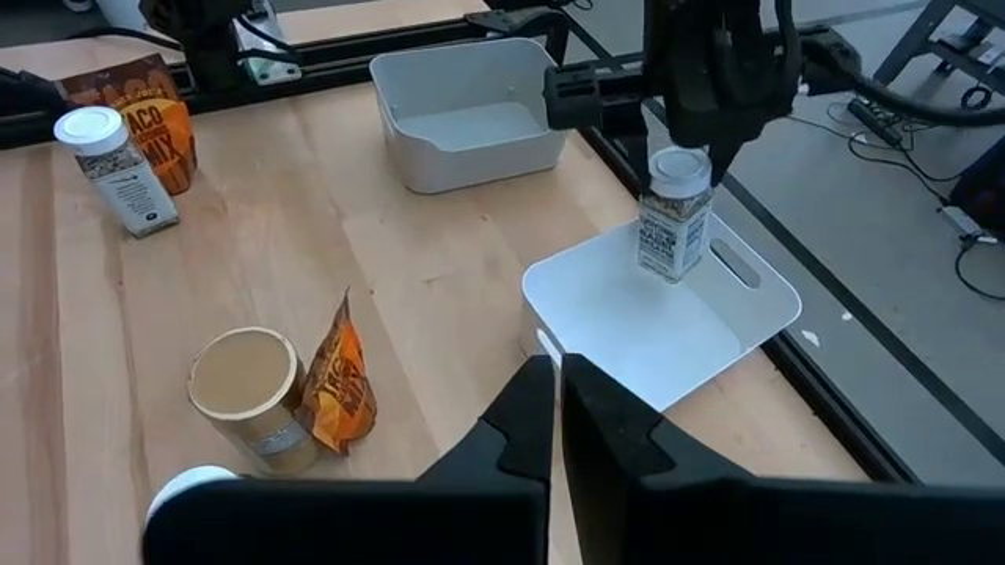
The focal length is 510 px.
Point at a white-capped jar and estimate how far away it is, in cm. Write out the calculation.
Position in the image: (676, 215)
Endpoints: (639, 211), (709, 217)
Apparent span = √((709 - 639)² + (217 - 211)²) = 70 px
Real span ≈ 5.4 cm
Depth = focal length × real span / apparent span = 510 × 5.4 / 70 = 39.3 cm
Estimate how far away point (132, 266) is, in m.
0.44
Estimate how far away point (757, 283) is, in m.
0.43
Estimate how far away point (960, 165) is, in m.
2.09
